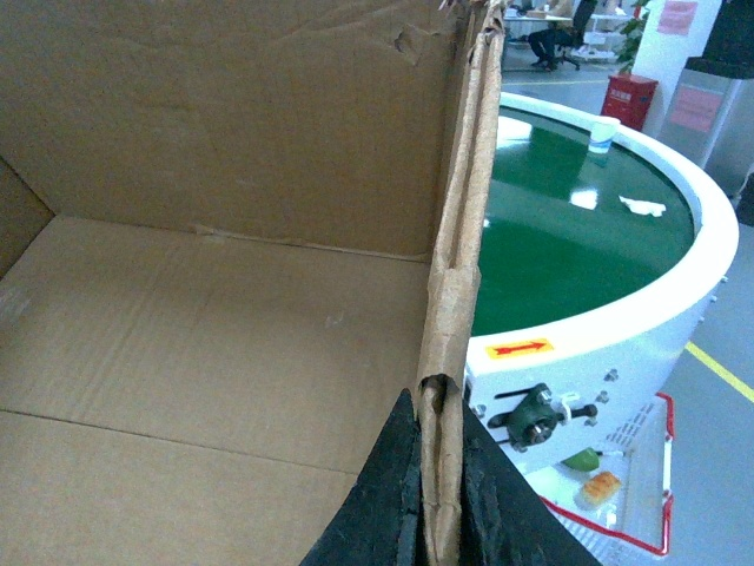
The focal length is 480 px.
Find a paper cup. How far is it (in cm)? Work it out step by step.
Position in the image: (606, 126)
Endpoints: (594, 152), (608, 117)
Size in the image = sqrt((608 - 594)^2 + (152 - 117)^2) = 38 px
Physical size: about 9.8 cm
Distance = focal length * physical size / size in the image = 480 * 9.8 / 38 = 123.8 cm
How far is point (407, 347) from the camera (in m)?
0.297
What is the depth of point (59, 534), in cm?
23.9
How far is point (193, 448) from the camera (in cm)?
26.4
